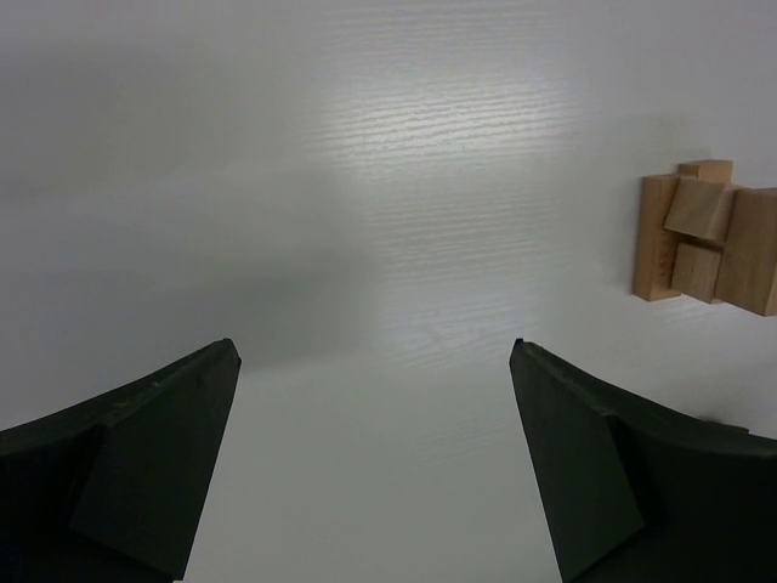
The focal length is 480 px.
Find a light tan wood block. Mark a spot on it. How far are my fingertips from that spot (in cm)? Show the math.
Where the fingertips would meet: at (371, 351), depth ≈ 14.9 cm
Light tan wood block: at (697, 264), depth ≈ 27.0 cm
Ahead = object depth − fingertip depth = 27.0 − 14.9 = 12.1 cm
Right of the fingertips ≈ 18.1 cm
Down from the fingertips ≈ -3.4 cm
Total distance = √(ahead² + right² + down²) = √(12.1² + 18.1² + (-3.4)²) = 22.0 cm
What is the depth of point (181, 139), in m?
0.212
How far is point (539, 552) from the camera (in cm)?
36.1
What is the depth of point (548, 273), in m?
0.283
